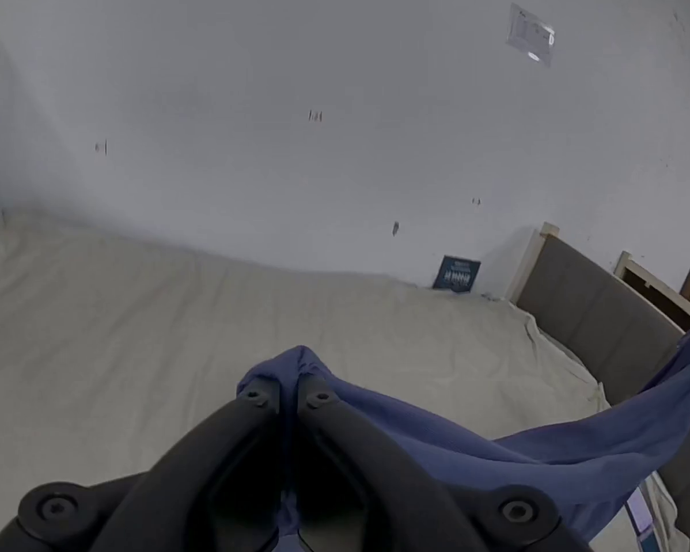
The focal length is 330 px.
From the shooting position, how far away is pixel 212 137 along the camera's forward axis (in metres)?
0.815

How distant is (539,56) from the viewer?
0.857 meters

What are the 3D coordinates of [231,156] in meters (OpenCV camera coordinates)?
(-0.323, -0.344, 0.853)

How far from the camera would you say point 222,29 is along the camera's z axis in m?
0.667

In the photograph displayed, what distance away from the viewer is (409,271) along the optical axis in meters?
1.165

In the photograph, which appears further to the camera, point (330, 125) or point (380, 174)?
point (380, 174)

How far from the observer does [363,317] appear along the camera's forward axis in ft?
2.851

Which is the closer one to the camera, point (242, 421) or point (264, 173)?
point (242, 421)

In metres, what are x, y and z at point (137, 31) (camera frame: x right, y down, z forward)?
(-0.563, -0.684, 0.606)

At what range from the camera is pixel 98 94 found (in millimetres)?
664

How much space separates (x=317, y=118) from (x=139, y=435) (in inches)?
34.09

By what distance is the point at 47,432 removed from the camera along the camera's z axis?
306 millimetres

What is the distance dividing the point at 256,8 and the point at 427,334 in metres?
1.011

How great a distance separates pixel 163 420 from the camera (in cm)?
42.7

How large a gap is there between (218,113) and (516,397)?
1.085 m

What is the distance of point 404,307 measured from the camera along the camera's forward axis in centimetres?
97.7

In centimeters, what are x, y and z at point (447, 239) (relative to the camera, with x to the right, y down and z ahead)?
(36.9, -12.2, 113.4)

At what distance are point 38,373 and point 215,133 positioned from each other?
75.4 centimetres

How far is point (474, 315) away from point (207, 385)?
843mm

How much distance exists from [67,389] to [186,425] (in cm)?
21.2

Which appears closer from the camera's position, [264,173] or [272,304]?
[272,304]
